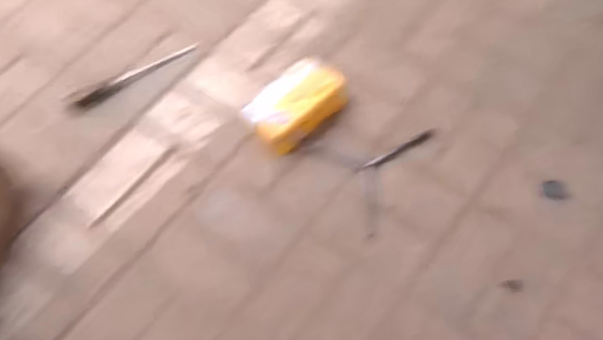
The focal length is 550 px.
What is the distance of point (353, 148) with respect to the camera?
972 mm

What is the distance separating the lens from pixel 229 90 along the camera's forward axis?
3.624 feet

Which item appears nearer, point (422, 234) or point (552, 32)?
point (422, 234)

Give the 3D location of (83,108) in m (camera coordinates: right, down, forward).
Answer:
(-0.373, -0.103, 1.105)

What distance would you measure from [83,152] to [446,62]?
27.07 inches

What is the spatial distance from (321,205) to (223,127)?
24.8 centimetres

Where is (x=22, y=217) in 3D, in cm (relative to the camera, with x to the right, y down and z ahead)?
(-45.2, 8.6, 104.1)

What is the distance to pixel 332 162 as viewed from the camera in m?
0.956

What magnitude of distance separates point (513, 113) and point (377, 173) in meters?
0.303

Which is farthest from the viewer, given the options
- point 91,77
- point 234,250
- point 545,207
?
point 91,77

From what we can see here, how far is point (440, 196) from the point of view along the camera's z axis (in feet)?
2.958

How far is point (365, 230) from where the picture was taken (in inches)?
34.75

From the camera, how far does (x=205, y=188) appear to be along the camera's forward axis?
1005 mm

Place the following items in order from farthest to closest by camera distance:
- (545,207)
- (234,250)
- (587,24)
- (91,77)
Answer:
(91,77) > (587,24) > (234,250) > (545,207)

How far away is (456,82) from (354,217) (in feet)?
1.270

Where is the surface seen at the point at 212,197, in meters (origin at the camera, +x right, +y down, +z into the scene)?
(-0.144, 0.050, 0.992)

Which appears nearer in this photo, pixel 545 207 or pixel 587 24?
pixel 545 207

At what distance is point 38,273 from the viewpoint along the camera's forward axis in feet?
3.297

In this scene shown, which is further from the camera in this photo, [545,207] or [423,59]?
[423,59]

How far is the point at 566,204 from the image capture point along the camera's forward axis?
33.22 inches

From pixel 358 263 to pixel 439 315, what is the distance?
152 millimetres

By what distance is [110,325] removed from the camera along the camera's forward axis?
0.920 m

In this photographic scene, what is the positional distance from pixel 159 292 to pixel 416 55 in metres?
0.646
